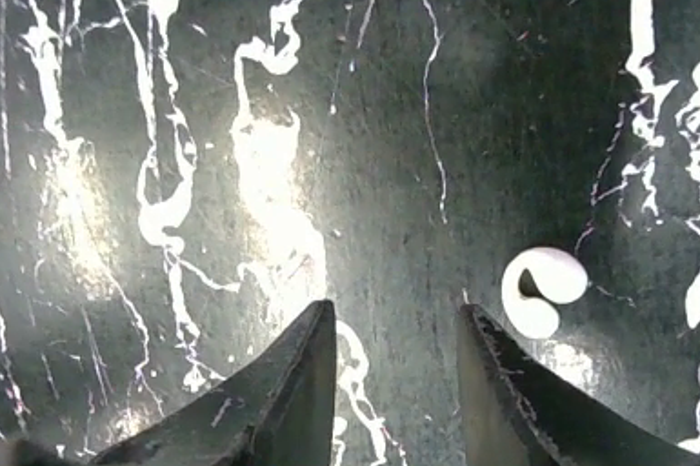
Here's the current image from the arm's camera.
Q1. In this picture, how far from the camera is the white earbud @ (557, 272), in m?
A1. 0.210

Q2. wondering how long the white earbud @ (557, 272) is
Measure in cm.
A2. 2.7

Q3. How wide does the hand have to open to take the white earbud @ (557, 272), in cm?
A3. 1.9

